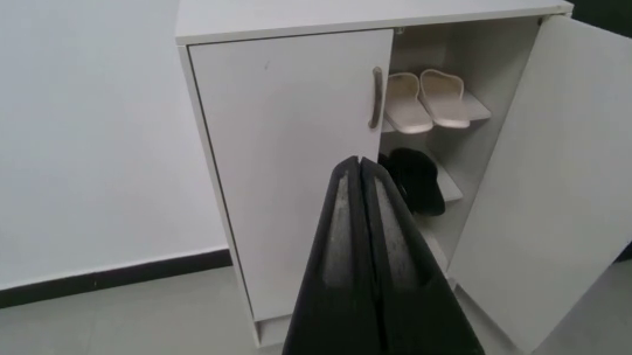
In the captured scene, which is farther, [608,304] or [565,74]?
[608,304]

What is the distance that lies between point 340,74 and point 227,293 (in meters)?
0.715

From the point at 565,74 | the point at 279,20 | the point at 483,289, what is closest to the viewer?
the point at 279,20

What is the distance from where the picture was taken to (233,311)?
0.948 metres

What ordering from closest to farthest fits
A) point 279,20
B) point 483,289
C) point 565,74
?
point 279,20 → point 565,74 → point 483,289

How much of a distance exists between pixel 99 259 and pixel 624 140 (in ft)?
3.487

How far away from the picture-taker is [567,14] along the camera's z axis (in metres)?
0.489

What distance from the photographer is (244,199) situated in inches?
21.48

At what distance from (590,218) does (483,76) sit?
29.2 cm

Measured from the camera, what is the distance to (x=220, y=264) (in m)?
1.025

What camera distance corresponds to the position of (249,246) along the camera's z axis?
2.027ft

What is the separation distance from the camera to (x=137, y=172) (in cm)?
79.7

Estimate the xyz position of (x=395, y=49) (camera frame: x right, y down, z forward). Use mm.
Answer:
(155, -250, 750)

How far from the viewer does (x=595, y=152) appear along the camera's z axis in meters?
0.549

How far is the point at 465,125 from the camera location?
60.8 cm

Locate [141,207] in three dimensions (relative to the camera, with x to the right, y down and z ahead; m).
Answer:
(-0.385, 0.066, 0.858)

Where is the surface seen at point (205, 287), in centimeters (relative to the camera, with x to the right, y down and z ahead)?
(-28.6, 28.5, 98.8)

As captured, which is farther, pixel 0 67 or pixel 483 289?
pixel 483 289

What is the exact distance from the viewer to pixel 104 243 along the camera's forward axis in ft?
2.957

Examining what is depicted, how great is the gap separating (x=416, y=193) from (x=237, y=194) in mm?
392

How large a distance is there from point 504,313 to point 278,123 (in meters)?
0.668

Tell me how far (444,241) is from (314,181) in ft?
1.513

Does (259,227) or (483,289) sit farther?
(483,289)
